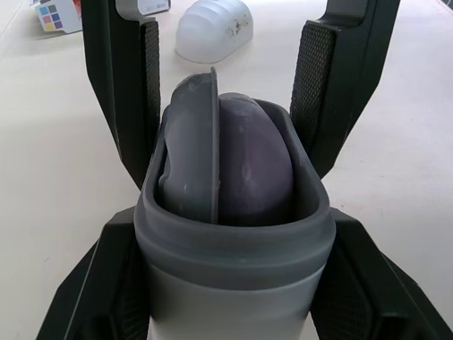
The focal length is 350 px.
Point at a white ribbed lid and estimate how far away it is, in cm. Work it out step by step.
Pixel: (214, 29)
Edges: (177, 29), (252, 29)
Size in the image = 252 - 177 = 75 px
True size ≈ 5.8 cm
Distance = focal length · true size / size in the image = 350 · 5.8 / 75 = 27.1 cm
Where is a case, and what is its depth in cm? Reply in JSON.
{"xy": [233, 247], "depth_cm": 6.1}
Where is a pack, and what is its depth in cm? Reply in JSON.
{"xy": [55, 4], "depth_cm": 29.0}
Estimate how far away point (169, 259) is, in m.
0.065
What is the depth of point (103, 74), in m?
0.079
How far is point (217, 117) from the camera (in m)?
0.071
